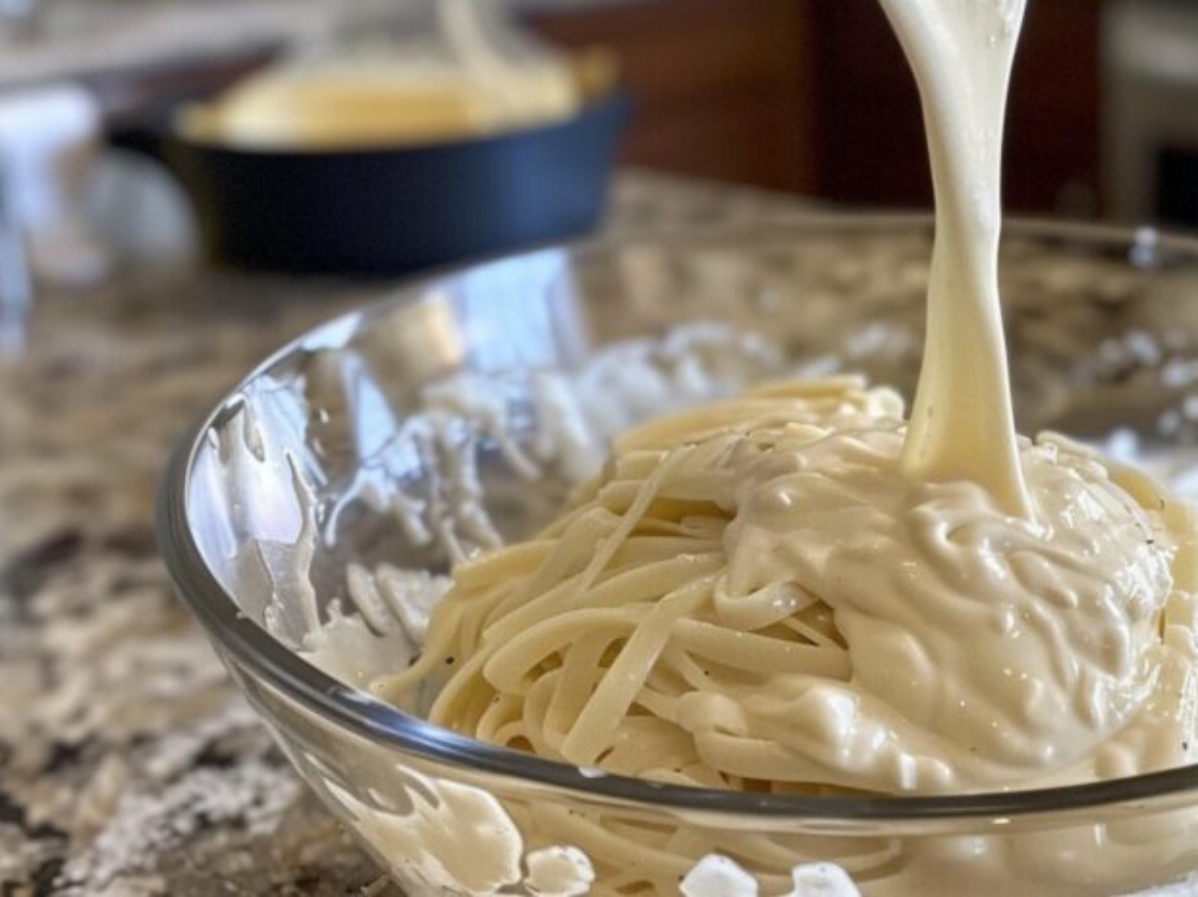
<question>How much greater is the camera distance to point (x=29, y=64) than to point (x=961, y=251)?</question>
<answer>1074 mm</answer>
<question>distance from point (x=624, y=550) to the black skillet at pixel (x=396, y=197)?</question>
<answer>461 mm</answer>
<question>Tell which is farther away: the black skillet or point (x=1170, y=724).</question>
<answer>the black skillet</answer>
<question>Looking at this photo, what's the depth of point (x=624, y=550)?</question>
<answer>1118 mm</answer>
